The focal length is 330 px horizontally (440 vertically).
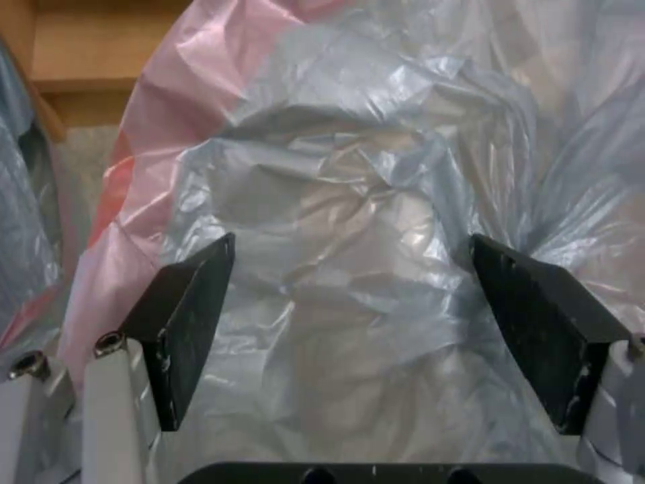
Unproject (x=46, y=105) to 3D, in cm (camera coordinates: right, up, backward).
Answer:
(-29.0, 10.8, -34.2)

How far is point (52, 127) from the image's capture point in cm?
35.5

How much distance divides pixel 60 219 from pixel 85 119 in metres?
0.106

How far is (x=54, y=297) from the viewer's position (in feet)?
0.998

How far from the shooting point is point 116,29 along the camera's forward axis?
367 millimetres

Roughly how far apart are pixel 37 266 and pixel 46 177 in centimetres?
7.7

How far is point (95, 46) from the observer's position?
1.163 feet

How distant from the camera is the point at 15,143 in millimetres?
295

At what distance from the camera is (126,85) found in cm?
35.7

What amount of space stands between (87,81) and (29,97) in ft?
0.168

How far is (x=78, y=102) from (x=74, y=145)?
40 millimetres

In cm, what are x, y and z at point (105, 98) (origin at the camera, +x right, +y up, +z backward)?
(-24.5, 12.3, -36.9)

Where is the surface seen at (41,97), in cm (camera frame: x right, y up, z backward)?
(-28.8, 11.2, -33.5)

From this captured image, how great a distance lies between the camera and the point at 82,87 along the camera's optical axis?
344 millimetres

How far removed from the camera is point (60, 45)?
34.3cm

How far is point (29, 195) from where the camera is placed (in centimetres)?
29.3
